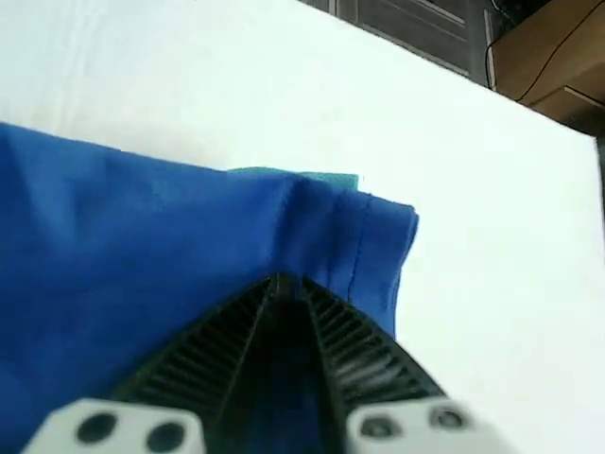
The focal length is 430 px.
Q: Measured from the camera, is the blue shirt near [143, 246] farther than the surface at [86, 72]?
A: nope
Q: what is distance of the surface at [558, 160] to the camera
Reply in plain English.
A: Approximately 317mm.
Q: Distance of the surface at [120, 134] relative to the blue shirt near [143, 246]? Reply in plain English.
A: Somewhere around 61mm.
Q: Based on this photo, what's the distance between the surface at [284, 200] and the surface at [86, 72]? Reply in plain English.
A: Straight line: 102mm.
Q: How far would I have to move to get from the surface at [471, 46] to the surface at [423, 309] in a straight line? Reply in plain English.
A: Close to 1488mm.
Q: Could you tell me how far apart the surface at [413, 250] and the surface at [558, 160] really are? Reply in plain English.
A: The distance is about 161mm.
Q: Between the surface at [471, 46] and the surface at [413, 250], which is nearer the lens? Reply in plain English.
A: The surface at [413, 250], by the look of it.
